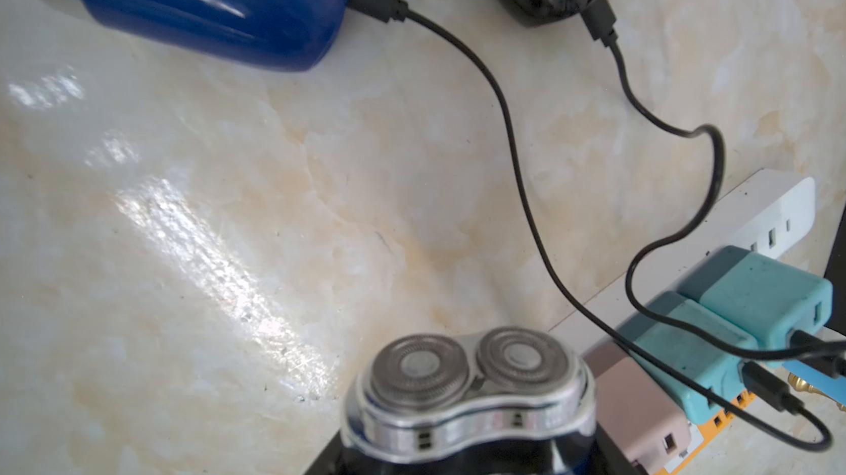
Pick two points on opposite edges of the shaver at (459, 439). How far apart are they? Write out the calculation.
Physical span: about 4.8 cm
Opposite edges: (342, 439), (594, 439)
Span in the image = 594 - 342 = 252 px
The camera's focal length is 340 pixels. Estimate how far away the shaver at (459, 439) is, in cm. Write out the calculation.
Depth = focal length * physical span / span in the image = 340 * 4.8 / 252 = 6.5 cm
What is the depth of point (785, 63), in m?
0.189
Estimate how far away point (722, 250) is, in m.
0.180
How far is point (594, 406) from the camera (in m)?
0.070
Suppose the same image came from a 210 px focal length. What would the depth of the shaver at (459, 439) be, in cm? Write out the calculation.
Depth = focal length * physical span / span in the image = 210 * 4.8 / 252 = 4.0 cm
